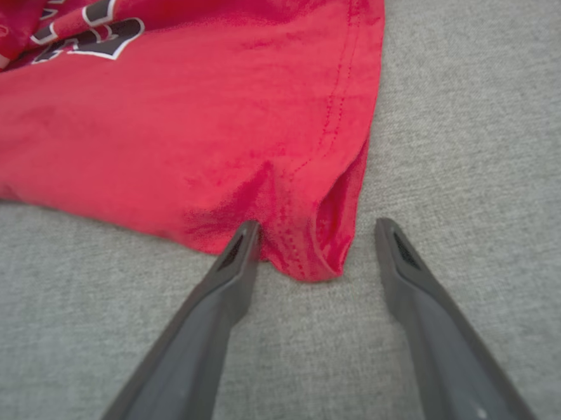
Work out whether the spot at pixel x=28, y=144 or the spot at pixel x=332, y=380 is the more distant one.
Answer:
The spot at pixel x=28, y=144.
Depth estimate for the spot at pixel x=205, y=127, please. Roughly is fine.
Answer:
13 centimeters.
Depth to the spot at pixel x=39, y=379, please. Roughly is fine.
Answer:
10 centimeters.
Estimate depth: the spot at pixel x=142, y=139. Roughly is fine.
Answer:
13 centimeters.
